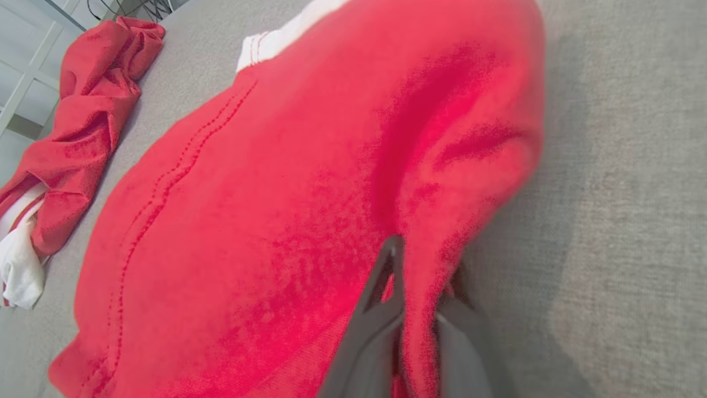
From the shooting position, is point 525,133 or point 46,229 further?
point 46,229

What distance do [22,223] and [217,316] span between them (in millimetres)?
342

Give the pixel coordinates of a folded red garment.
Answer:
(291,189)

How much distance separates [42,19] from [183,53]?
7.995ft

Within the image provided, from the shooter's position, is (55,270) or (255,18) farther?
(55,270)

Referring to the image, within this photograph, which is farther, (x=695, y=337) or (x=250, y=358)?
(x=250, y=358)

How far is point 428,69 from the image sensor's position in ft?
0.31

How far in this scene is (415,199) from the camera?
0.322 ft

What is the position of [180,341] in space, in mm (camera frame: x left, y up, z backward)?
(51, -43, -134)

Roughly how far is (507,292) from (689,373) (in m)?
0.04

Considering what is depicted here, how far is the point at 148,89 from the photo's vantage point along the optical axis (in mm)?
393

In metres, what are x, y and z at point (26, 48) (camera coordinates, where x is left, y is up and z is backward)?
(1.549, 0.716, -2.240)

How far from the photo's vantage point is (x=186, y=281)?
134 mm

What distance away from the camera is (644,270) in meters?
0.09

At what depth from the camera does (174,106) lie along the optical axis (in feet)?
1.08

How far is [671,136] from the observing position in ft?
0.31

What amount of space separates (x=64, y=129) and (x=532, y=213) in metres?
0.38

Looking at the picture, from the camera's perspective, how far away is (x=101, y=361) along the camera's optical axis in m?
0.15
